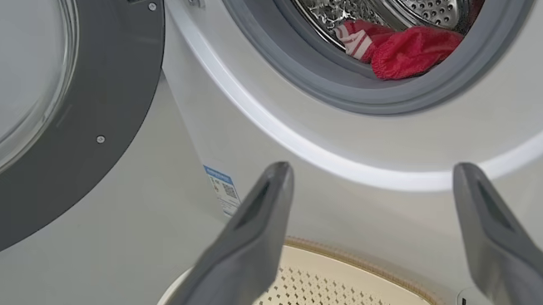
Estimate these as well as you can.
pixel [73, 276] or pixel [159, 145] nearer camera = pixel [73, 276]
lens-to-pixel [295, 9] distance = 46 cm
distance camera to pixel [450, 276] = 42 cm
